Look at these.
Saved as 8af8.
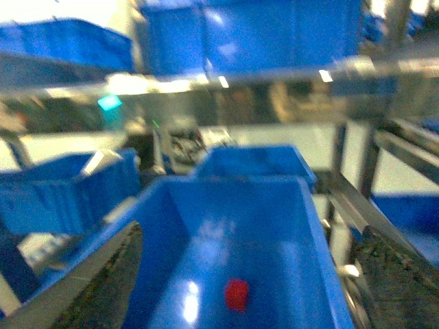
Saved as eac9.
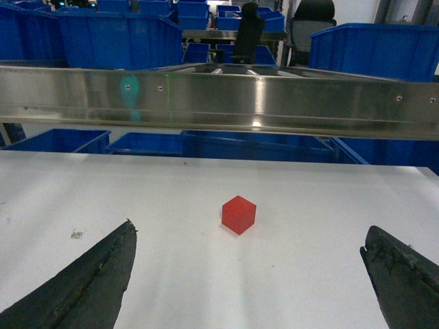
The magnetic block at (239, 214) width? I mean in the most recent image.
5.2 cm
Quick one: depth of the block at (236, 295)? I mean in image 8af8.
48.9 cm
